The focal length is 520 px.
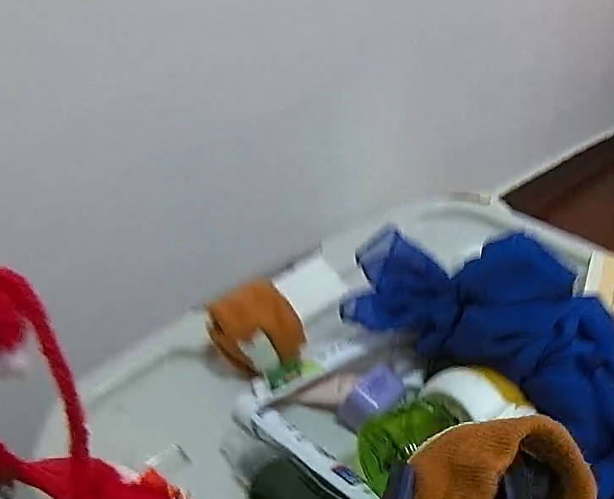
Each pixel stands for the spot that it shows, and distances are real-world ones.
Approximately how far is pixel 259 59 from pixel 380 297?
0.415m

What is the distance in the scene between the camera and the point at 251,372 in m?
0.308

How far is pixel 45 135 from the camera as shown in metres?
0.460

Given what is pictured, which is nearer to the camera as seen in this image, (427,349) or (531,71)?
(427,349)

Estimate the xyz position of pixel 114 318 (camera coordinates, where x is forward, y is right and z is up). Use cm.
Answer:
(57.6, -22.9, -6.9)

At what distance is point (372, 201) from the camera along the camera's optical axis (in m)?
0.815

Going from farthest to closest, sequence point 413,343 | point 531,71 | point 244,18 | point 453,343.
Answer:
1. point 531,71
2. point 244,18
3. point 413,343
4. point 453,343

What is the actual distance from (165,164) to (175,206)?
52 mm

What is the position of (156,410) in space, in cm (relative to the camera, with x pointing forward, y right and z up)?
(30.4, -9.8, -9.3)

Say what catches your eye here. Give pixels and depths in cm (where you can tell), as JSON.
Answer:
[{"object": "blue cloth", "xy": [521, 311], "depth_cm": 22.0}, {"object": "green plug-in bottle", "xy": [403, 437]}, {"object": "brown sock", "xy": [479, 496], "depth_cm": 9.1}]

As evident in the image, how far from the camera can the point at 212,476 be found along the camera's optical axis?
257 mm

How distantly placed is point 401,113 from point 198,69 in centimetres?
35.9

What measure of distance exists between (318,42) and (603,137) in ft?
3.860

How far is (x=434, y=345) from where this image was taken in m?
0.261

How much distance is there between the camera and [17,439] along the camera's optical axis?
526 mm

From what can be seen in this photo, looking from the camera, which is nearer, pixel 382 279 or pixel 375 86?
pixel 382 279

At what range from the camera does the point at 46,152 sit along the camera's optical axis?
1.533 feet

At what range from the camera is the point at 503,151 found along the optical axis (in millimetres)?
1031
